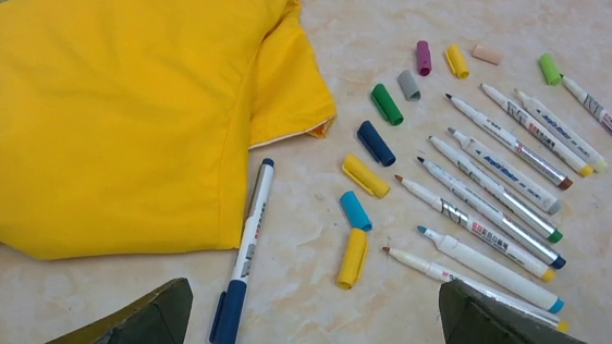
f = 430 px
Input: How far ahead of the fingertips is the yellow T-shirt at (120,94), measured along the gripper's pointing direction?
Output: 15.2 cm
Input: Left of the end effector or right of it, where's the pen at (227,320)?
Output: left
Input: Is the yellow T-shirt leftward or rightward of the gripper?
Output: left
